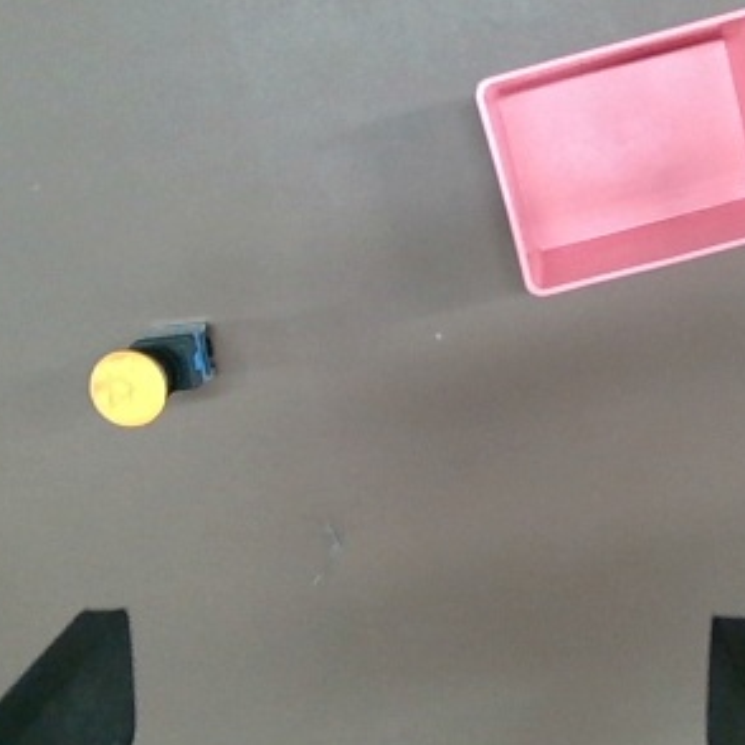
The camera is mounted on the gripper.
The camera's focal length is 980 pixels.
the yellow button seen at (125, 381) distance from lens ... 46.9 cm
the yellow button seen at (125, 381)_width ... 3.7 cm
